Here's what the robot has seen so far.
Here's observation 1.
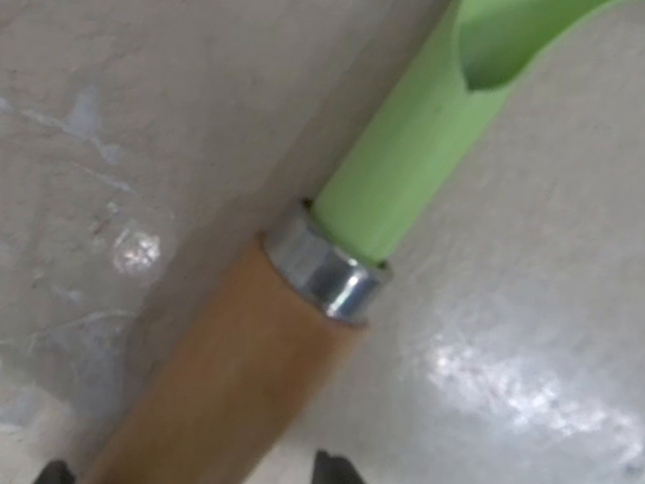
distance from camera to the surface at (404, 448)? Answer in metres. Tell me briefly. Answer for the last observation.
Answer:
About 0.113 m from the camera.
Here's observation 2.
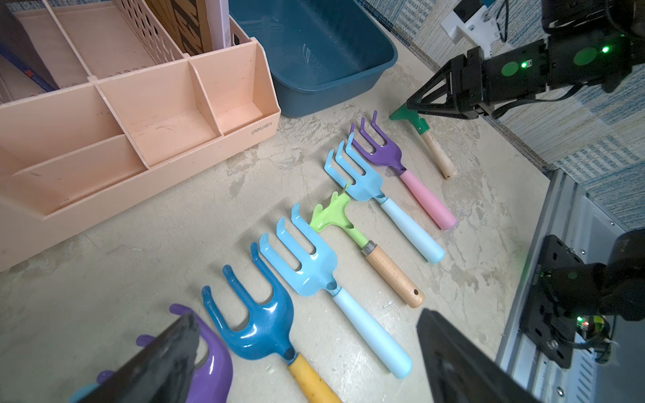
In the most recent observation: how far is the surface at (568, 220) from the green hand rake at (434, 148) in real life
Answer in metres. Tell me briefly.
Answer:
I'd say 0.317 m.
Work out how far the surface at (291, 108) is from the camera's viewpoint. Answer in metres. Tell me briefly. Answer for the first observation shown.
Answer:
Roughly 0.090 m.
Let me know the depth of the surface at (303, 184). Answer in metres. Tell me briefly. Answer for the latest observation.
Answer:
The camera is 0.310 m from the surface at (303, 184).
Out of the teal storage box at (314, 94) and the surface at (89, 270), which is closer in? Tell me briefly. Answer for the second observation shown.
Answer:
The surface at (89, 270) is nearer the lens.
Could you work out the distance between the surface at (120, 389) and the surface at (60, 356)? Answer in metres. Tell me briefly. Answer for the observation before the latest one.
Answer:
Best guess: 0.014 m.
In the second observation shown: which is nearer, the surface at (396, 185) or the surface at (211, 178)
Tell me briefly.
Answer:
I'd say the surface at (211, 178).
